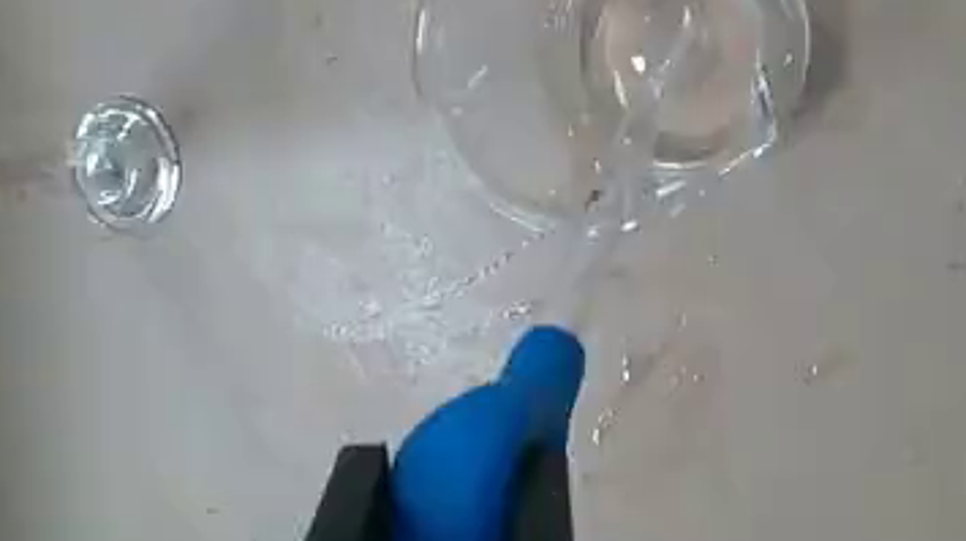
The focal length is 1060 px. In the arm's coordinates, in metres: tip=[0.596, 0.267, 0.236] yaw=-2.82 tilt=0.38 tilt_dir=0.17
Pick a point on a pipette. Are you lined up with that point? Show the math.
Pipette: at (463, 517)
Going straight down, the gripper lands at: (457, 498)
Gap right in the picture ≈ 0.008 m
Gap up in the picture ≈ 0.004 m
Picture right, in the arm's axes = (cos(yaw), sin(yaw)) = (cos(-2.82), sin(-2.82)) = (-0.949, -0.316)
Picture up, in the arm's axes = (-sin(yaw), cos(yaw)) = (0.316, -0.949)
Move = gap right * picture right + gap up * picture up = 0.008 * (-0.949, -0.316) + 0.004 * (0.316, -0.949) = (-0.006, -0.006) m
Goal = tip + move = (0.596, 0.267) + (-0.006, -0.006) = (0.590, 0.261) m
Distance to move = sqrt((-0.006)^2 + (-0.006)^2) = 0.008 m
Lined up (within 0.02 m)? 0.008 < 0.02, so yes
